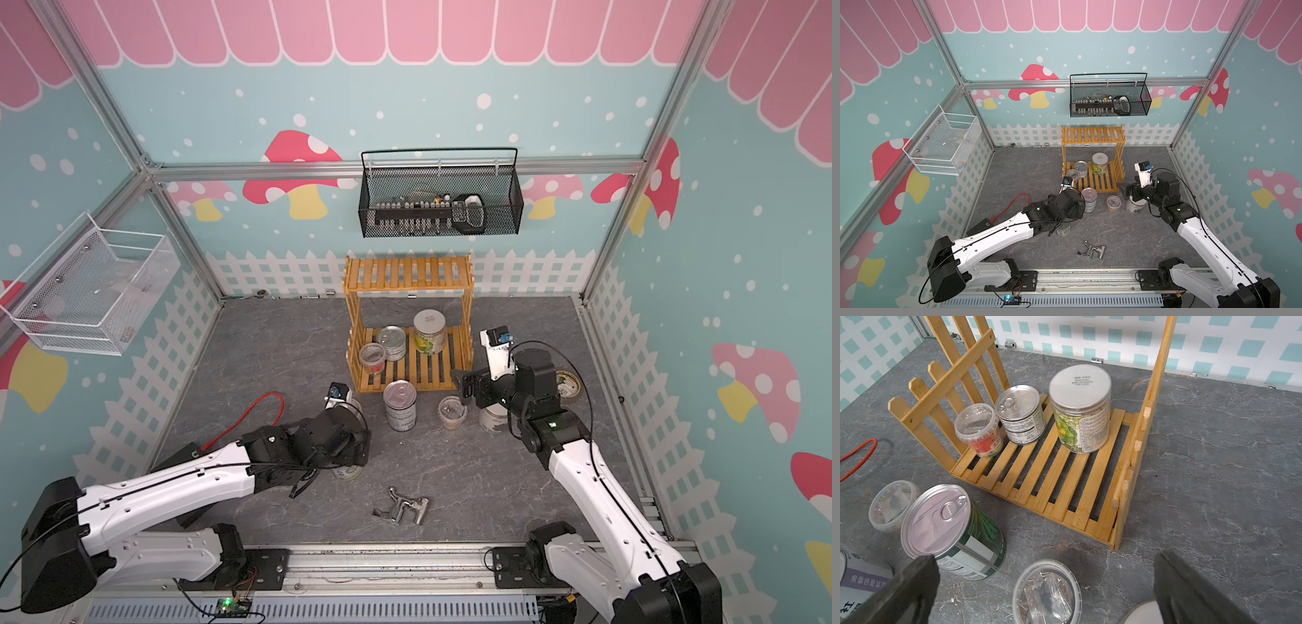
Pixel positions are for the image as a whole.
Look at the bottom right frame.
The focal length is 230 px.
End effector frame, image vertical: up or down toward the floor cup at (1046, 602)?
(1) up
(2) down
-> 2
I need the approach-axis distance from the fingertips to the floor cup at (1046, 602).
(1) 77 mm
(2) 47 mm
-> 1
